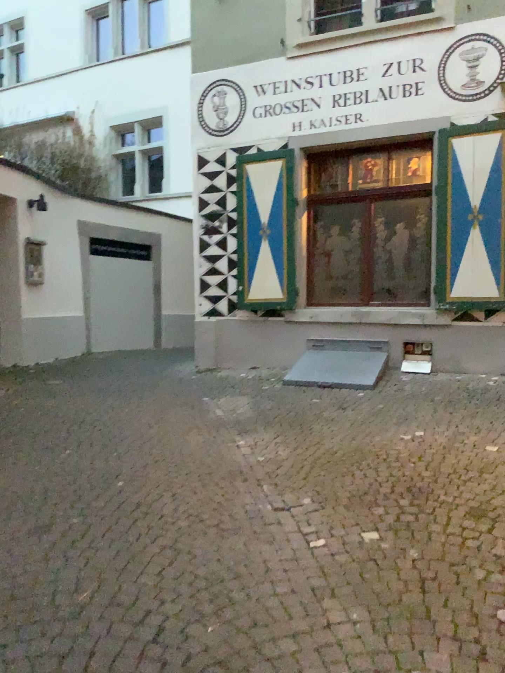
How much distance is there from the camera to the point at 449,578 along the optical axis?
2297 millimetres

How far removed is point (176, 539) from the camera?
262 cm

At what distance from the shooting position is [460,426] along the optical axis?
4219 mm

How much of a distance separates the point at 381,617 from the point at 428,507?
100cm

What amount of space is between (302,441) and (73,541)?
6.71ft

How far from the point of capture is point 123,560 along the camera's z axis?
7.83 feet

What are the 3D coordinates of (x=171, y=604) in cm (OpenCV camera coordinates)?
(-30, 103, 209)

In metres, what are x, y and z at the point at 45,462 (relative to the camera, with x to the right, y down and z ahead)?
(-1.32, 0.85, 3.56)

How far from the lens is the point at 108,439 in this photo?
4133 millimetres

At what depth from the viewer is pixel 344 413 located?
16.0 feet

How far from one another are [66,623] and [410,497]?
1.91m

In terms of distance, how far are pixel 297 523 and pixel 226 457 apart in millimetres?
1115

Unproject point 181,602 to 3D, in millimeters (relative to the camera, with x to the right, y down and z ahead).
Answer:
(-264, 1032, 2107)

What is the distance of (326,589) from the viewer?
2.25 m

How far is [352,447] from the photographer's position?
13.0 feet

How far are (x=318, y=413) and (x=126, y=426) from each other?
167 cm

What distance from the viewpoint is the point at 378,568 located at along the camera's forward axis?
7.87 ft
